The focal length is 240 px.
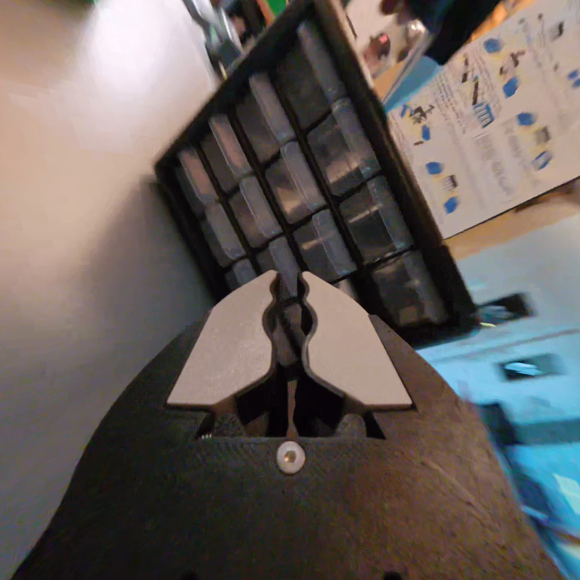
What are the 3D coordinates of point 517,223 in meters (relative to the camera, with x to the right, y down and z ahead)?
(3.996, -1.169, 4.272)

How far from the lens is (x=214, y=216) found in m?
0.239

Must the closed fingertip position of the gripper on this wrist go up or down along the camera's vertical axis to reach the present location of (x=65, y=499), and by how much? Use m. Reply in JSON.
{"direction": "down", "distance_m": 0.049}

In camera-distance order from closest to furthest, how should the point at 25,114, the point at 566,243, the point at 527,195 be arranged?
the point at 25,114 < the point at 527,195 < the point at 566,243

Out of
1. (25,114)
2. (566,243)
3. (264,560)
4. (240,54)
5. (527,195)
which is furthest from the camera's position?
(566,243)

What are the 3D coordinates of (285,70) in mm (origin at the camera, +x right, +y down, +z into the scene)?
(-4, -169, 187)

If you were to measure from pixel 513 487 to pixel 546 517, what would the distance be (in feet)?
2.878

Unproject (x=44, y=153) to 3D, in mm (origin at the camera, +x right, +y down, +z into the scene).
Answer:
(-186, -103, 184)

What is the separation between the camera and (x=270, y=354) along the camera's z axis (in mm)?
78

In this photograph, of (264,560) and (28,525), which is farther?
(28,525)

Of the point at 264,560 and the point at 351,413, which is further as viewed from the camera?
the point at 351,413

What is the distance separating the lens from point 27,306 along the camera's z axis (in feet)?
0.479

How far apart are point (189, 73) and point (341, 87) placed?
384mm

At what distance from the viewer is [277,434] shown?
260mm

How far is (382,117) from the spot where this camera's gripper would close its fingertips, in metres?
0.125

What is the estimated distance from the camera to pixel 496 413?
254.7 centimetres

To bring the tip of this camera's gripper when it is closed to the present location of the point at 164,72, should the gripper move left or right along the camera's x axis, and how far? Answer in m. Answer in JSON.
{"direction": "left", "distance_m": 0.181}

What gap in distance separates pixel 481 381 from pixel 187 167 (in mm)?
5784

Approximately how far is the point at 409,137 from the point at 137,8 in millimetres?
467

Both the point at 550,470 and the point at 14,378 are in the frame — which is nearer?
the point at 14,378

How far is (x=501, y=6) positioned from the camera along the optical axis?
98.55 inches

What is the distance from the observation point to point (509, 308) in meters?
3.934

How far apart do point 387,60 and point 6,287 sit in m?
3.338

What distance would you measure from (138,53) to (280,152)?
0.982 ft

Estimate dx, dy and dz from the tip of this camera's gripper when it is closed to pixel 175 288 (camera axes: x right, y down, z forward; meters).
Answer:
(-0.109, 0.007, 0.089)

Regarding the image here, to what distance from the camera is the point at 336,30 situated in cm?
16.0

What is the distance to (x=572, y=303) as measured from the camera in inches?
141.78
